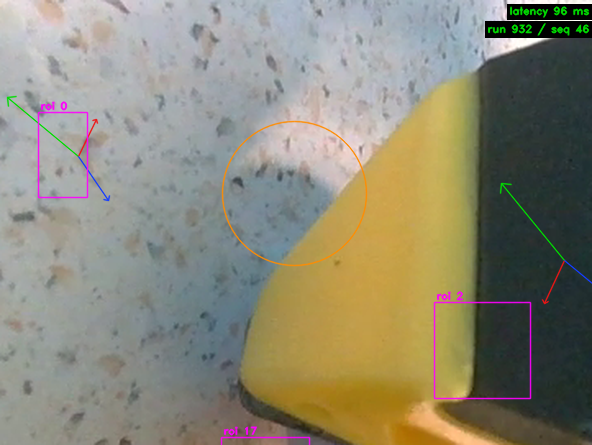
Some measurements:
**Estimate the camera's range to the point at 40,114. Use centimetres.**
Somewhere near 7.3 cm.

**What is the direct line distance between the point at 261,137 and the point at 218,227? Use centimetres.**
Close to 1.7 cm.

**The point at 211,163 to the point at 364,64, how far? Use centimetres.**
Just about 4.6 cm.

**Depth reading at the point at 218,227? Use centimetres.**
9.4 cm from the camera.

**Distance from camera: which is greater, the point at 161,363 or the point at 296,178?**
The point at 296,178 is further away.

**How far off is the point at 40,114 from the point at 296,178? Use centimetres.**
I'd say 4.5 cm.

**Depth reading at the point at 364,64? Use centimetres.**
12.4 cm.

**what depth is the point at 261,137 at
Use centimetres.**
Approximately 10.1 cm.

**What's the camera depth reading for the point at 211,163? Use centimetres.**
Close to 9.3 cm.

